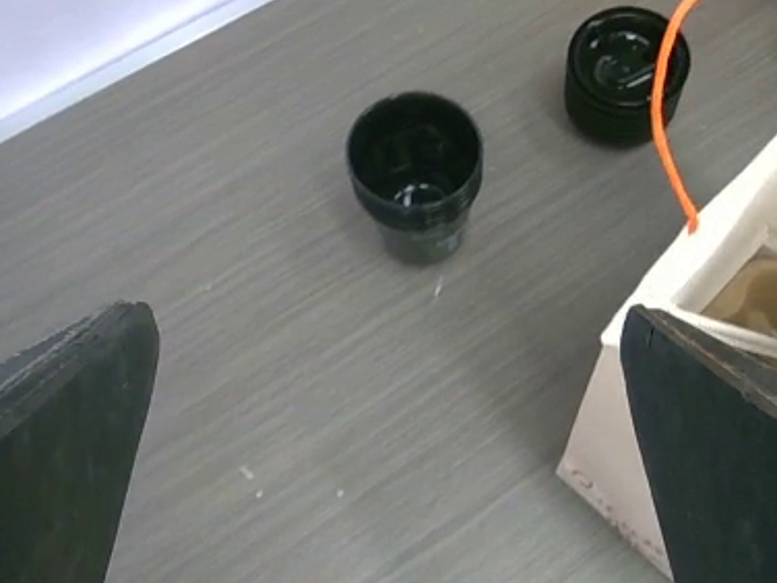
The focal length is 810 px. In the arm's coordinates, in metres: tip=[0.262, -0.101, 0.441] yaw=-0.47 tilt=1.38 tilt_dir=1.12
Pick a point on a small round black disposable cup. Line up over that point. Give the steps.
Small round black disposable cup: pixel (414, 145)
Going straight down, the gripper lands at: (458, 563)
Offset right in the picture ~ -0.019 m
Offset up in the picture ~ 0.267 m
Picture right, in the arm's axes = (cos(yaw), sin(yaw)) = (cos(-0.47), sin(-0.47)) = (0.892, -0.453)
Picture up, in the arm's axes = (-sin(yaw), cos(yaw)) = (0.453, 0.892)
Move = offset right * picture right + offset up * picture up = -0.019 * (0.892, -0.453) + 0.267 * (0.453, 0.892) = (0.104, 0.247) m
Goal = tip + move = (0.262, -0.101) + (0.104, 0.247) = (0.366, 0.146) m
Distance to move = sqrt(0.104**2 + 0.247**2) = 0.268 m
Lined up before the move (within 0.02 m)? 0.268 >= 0.02, so no
